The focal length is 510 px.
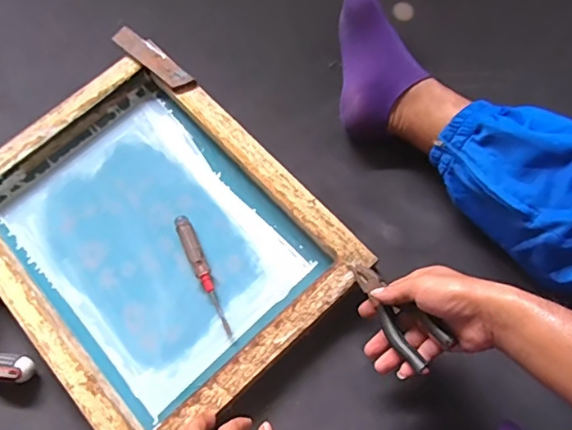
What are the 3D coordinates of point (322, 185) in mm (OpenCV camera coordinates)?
(50, -40, 695)

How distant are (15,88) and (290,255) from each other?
52.2cm

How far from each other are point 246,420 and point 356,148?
372mm

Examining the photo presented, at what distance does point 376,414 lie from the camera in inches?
23.56

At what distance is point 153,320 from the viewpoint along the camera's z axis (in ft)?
2.157

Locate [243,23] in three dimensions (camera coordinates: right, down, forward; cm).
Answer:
(-6.9, -31.2, 83.2)

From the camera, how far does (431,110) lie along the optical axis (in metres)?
0.652

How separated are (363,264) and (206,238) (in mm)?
217

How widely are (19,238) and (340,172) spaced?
449 millimetres

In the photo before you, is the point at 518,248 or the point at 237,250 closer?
the point at 518,248

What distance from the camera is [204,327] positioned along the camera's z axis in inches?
25.38

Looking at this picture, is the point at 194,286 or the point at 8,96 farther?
the point at 8,96

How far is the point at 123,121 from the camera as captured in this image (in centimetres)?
75.6

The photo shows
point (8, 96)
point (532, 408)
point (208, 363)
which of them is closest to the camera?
point (532, 408)

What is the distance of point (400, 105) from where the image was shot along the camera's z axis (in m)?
0.669

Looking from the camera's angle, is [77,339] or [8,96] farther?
[8,96]

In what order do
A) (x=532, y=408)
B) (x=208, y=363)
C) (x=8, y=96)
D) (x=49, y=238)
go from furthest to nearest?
1. (x=8, y=96)
2. (x=49, y=238)
3. (x=208, y=363)
4. (x=532, y=408)

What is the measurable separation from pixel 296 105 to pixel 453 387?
431 millimetres

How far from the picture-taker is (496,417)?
56.5 cm

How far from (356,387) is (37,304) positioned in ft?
1.331

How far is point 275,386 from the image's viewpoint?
60.3cm

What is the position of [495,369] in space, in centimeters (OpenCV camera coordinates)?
(23.5, 17.3, 57.2)

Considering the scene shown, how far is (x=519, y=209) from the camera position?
55.9cm
